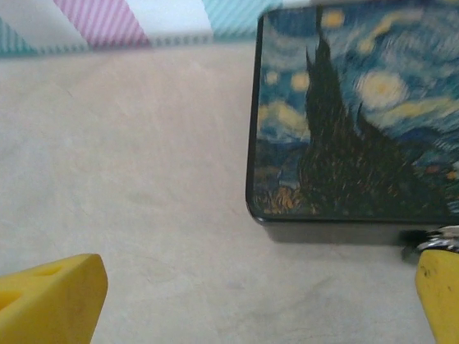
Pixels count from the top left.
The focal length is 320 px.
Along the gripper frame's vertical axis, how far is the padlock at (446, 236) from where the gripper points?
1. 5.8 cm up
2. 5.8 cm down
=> 2
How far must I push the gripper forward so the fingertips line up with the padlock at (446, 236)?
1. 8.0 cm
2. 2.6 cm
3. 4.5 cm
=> 1
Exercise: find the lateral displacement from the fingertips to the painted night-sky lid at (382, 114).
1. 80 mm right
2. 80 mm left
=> 1
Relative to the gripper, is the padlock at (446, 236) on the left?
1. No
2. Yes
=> 1
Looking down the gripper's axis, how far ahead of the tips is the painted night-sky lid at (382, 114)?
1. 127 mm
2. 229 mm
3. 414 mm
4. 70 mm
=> 1
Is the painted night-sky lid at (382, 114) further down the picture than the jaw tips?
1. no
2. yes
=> 1
